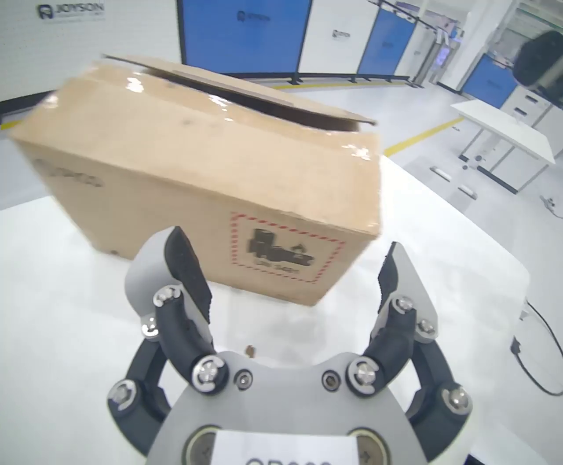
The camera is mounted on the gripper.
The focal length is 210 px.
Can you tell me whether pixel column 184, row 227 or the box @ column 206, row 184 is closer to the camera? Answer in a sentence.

In the depth comparison of pixel column 184, row 227 and the box @ column 206, row 184, the closer one is the box @ column 206, row 184.

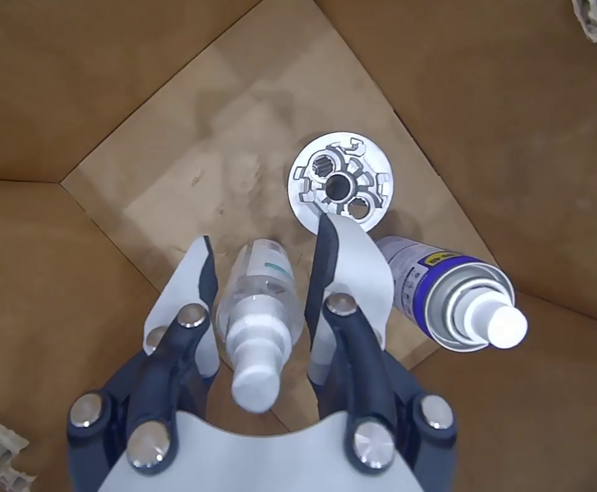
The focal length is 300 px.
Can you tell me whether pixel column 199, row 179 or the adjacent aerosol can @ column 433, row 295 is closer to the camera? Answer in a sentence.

In the depth comparison of pixel column 199, row 179 and the adjacent aerosol can @ column 433, row 295, the closer one is the adjacent aerosol can @ column 433, row 295.

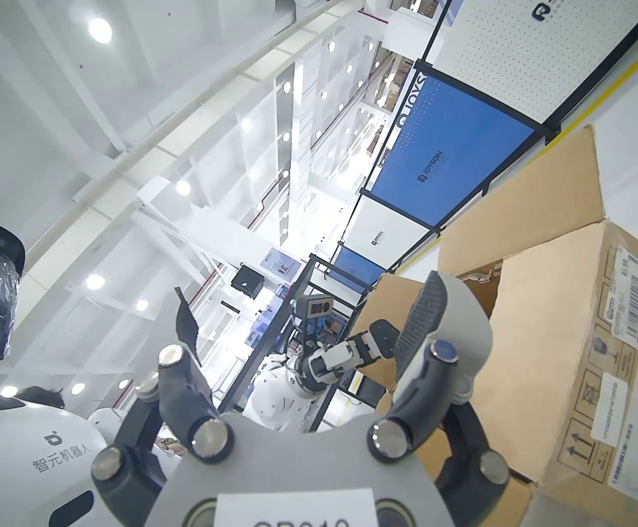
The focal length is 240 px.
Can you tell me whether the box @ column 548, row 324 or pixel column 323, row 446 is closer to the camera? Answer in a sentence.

In the depth comparison of the box @ column 548, row 324 and pixel column 323, row 446, the closer one is pixel column 323, row 446.

